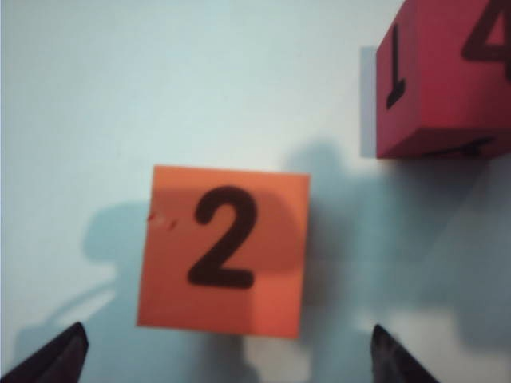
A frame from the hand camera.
If the picture were rotated 270 degrees clockwise, would the red block seen at (x=444, y=55) appear below or above the orange block seen at (x=224, y=254)? Answer in JSON.
Answer: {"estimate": "above"}
In a mirror-image copy of this picture, where would the orange block seen at (x=224, y=254) be relative to the red block seen at (x=444, y=55): right or left? Answer in JSON.
Answer: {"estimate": "right"}
